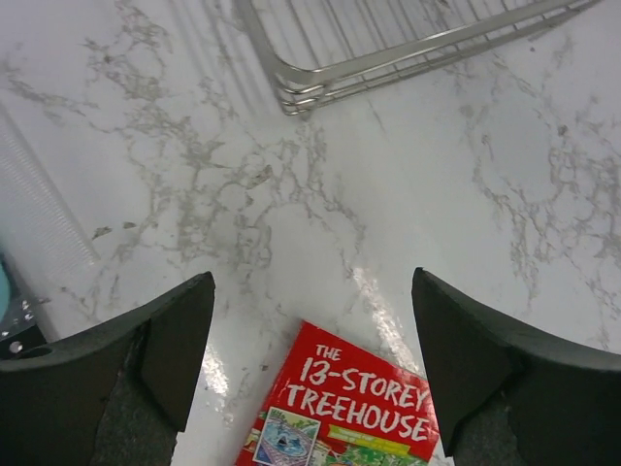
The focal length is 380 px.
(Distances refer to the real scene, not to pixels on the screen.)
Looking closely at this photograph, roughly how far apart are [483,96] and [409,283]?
7.28 inches

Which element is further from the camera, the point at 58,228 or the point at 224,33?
the point at 224,33

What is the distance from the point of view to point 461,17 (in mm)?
350

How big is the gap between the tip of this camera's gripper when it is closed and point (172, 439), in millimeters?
70

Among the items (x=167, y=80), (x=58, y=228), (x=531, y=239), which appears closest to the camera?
(x=58, y=228)

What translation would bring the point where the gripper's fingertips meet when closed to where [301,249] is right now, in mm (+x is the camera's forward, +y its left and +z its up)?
(153, 10, 6)

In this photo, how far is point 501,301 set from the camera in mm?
321

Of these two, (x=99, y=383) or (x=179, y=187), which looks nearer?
(x=99, y=383)

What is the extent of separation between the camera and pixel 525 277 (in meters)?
0.327

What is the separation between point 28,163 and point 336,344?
26.3 cm

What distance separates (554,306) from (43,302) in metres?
0.409

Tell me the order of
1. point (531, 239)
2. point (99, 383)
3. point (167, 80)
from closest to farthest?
point (99, 383) → point (167, 80) → point (531, 239)

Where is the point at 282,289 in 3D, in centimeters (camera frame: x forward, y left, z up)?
(29.7, 2.6, -4.3)

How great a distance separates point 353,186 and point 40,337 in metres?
0.252

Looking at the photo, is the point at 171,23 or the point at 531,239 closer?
the point at 171,23

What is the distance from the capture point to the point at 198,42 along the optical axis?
1.023 ft

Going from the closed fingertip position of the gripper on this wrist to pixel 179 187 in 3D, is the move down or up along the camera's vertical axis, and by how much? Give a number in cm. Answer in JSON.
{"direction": "up", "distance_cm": 5.5}

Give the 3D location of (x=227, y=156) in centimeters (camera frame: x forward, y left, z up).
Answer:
(30.4, 7.1, 6.2)

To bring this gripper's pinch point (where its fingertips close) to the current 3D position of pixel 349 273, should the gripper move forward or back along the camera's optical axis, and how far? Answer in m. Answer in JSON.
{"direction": "forward", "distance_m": 0.157}

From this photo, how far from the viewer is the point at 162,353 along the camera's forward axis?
0.324ft

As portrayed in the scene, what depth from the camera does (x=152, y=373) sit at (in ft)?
0.304

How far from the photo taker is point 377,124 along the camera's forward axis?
1.066 feet

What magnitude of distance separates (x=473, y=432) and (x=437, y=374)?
28mm

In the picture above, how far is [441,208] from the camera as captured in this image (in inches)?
12.74

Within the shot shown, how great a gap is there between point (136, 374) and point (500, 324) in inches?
3.37

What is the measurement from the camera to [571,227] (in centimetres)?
33.9

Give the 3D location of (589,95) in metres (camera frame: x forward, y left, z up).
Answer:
(0.359, -0.261, 0.133)
